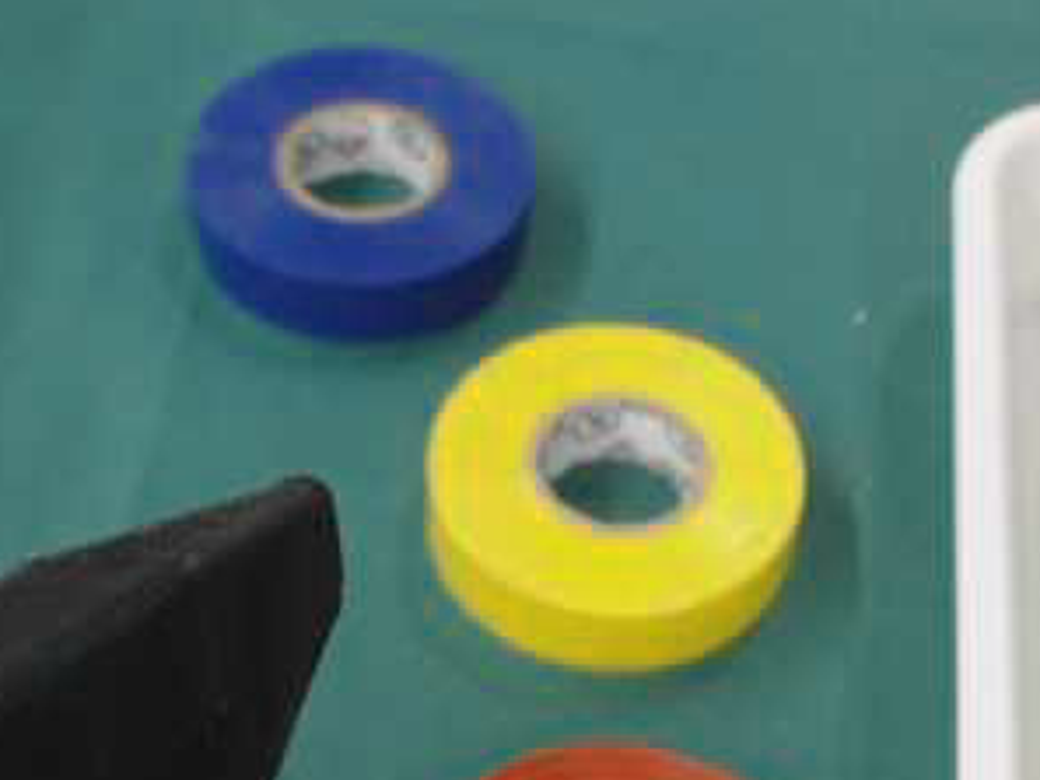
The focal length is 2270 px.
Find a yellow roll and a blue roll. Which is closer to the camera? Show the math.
Yellow roll: pixel (593, 596), depth ~ 42.7 cm
Blue roll: pixel (358, 183), depth ~ 51.1 cm
Compare the depths: 42.7 < 51.1
Answer: yellow roll
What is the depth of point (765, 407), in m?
0.460
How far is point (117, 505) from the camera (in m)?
0.446
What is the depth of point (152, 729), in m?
0.120
